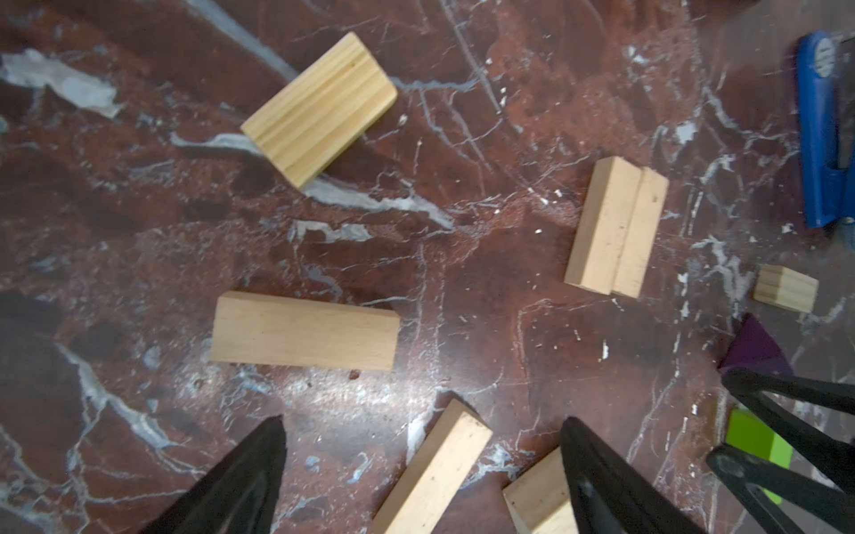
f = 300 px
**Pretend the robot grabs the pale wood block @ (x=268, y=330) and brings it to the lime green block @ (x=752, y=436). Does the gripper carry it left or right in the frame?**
right

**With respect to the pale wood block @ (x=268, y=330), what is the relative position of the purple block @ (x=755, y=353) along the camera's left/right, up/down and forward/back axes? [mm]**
right: 331 millimeters, down: 40 millimeters and forward: 115 millimeters

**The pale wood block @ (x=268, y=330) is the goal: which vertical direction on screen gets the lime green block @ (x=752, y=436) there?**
up

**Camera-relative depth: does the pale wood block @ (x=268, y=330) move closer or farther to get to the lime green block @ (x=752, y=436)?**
farther

